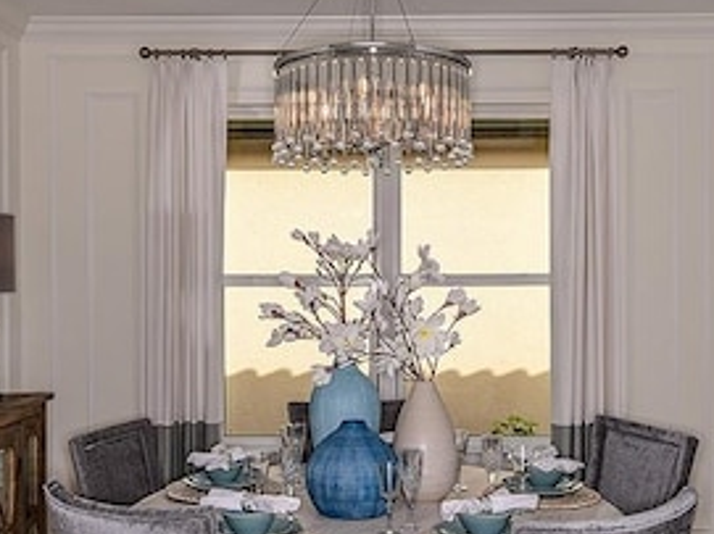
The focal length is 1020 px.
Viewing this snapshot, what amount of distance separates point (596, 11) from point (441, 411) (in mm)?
2736

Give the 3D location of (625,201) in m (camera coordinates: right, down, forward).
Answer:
(1.28, -0.31, 4.92)

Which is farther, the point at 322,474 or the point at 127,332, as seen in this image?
the point at 127,332

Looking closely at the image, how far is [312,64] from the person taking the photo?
9.14ft

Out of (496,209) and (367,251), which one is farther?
(496,209)

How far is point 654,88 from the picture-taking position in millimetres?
4935

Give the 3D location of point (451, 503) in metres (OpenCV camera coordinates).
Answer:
(0.23, 0.59, 2.51)

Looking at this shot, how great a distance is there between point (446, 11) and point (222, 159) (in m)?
1.23

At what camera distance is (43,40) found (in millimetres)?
4890

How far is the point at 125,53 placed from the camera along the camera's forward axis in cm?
491

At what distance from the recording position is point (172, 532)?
197 centimetres

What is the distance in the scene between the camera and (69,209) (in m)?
4.91

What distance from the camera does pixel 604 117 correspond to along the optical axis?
479 centimetres

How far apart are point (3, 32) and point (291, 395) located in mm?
2154

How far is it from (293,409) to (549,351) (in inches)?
63.3

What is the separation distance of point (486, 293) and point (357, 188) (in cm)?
82

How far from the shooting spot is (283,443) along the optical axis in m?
3.05

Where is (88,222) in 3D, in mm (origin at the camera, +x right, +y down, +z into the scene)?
(-1296, -214, 4902)

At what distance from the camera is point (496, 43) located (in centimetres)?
490

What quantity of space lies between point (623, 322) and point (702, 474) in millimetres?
832

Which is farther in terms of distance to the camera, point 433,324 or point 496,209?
point 496,209
